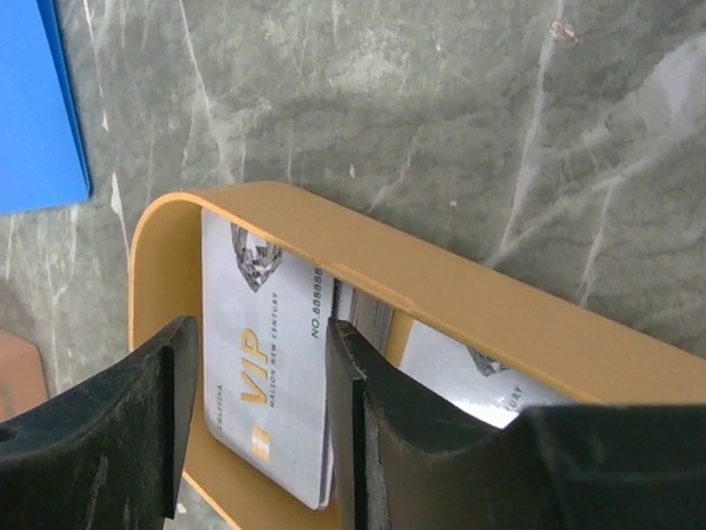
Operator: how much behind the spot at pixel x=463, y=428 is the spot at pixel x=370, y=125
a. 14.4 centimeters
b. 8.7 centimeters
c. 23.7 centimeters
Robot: b
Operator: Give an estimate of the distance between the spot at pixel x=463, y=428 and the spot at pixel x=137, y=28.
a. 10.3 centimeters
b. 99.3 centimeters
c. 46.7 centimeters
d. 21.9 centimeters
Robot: d
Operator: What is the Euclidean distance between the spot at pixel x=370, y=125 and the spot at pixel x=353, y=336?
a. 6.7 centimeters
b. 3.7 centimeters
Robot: a
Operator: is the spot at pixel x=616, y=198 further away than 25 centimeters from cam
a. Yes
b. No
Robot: b
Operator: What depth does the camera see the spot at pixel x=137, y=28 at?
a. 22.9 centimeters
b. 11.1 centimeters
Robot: a
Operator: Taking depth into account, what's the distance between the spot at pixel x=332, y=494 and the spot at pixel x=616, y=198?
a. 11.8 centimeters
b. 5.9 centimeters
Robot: a
